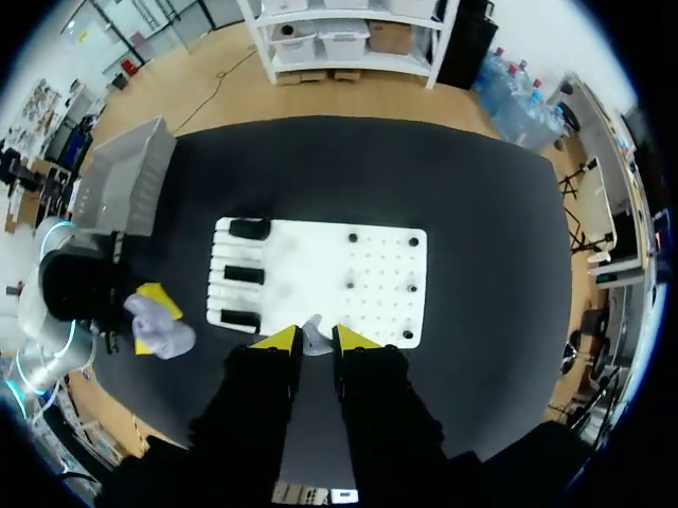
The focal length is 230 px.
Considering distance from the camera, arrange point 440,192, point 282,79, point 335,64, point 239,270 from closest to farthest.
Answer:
point 239,270
point 440,192
point 335,64
point 282,79

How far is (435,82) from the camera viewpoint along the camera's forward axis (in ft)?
3.908

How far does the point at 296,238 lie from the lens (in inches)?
11.55

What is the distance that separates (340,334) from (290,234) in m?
0.212

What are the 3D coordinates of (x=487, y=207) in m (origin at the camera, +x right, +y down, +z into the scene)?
(0.255, -0.061, 0.281)

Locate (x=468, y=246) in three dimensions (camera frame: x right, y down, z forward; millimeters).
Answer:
(206, -1, 276)

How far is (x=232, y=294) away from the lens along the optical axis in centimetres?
28.8

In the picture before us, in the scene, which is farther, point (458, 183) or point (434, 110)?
point (434, 110)

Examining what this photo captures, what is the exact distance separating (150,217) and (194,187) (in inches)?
4.29

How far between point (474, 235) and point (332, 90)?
4.723ft

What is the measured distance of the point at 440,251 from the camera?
279 millimetres

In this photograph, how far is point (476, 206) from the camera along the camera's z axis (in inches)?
11.16

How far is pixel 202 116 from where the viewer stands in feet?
4.393

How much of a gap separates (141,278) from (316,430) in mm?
401

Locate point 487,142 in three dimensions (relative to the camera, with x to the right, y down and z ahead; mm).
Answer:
(300, -194, 299)

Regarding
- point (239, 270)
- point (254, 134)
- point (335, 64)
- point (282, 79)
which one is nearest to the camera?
point (239, 270)

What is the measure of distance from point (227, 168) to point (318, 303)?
0.259m

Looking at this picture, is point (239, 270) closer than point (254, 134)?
Yes

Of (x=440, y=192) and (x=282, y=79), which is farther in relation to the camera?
(x=282, y=79)

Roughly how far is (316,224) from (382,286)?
0.385ft

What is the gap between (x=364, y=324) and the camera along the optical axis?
10.55 inches

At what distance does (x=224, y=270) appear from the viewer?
0.895ft

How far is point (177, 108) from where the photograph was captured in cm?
141.4
